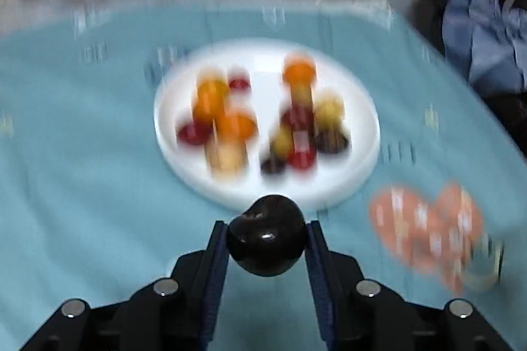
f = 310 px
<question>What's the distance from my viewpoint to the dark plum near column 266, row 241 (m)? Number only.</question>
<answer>0.110</answer>
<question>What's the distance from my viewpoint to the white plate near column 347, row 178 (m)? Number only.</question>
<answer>0.310</answer>
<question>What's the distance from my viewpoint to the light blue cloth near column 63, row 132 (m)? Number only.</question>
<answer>0.328</answer>
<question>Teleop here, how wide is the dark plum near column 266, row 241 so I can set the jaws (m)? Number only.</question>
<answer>0.032</answer>
